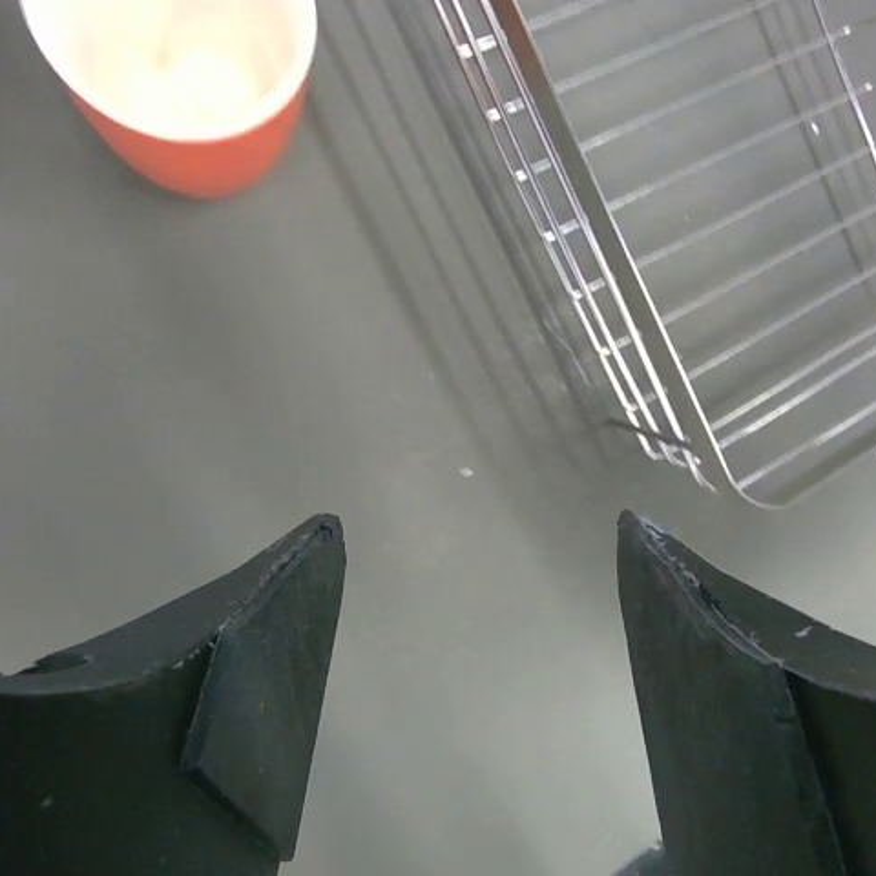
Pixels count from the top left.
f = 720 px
To lose sight of the dish rack @ [782, 196] as quickly as possible by panning, which way should the camera go, right or left? Left
If the right side of the image is trimmed away right up to the gripper, is the cup @ [190, 86] removed? No
Is the gripper's right side, from the camera's view, the side facing the cup @ [190, 86]? No
